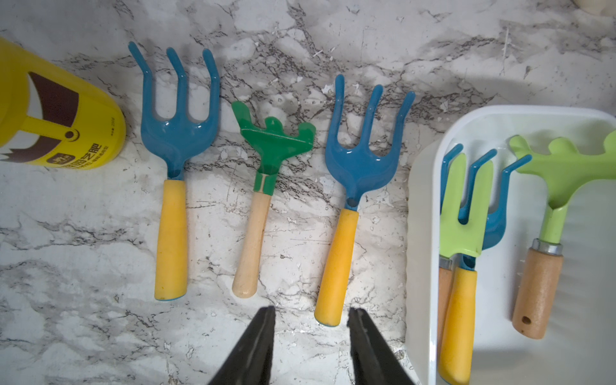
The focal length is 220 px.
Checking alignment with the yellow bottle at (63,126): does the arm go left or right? left
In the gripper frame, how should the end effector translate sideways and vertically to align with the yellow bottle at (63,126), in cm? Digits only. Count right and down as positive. -17.4, -6.0
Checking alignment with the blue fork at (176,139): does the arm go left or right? left
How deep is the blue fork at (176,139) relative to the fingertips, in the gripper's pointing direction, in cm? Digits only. 14.2
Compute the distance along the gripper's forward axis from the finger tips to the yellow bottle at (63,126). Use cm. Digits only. 9.4
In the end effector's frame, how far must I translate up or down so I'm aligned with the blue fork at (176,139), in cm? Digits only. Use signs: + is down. -4.0
